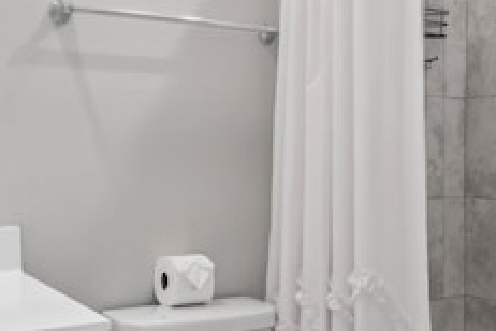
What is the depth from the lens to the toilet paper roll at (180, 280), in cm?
174.9
